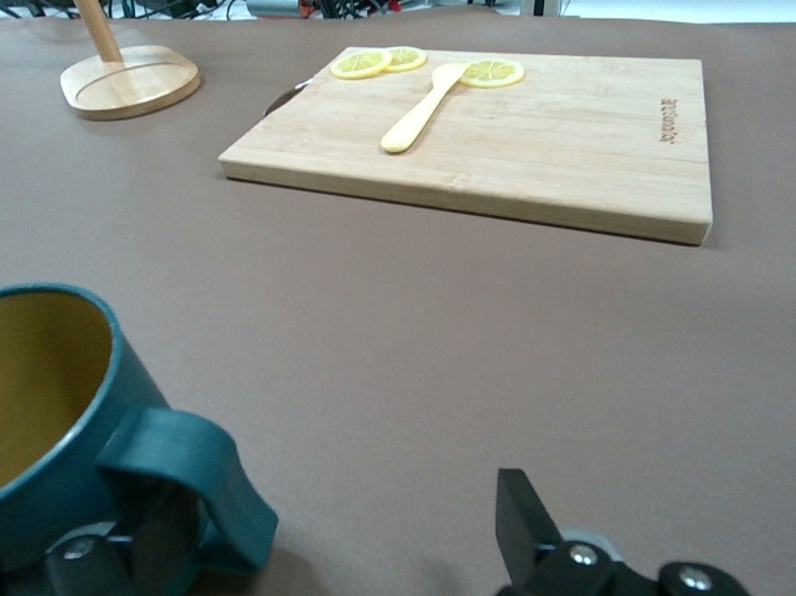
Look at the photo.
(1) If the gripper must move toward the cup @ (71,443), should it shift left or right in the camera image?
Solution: Left
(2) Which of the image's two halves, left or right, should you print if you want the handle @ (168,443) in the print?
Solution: Left
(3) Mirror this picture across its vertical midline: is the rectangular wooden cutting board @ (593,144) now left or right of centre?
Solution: Left
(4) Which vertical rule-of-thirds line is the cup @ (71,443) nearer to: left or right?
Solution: Left
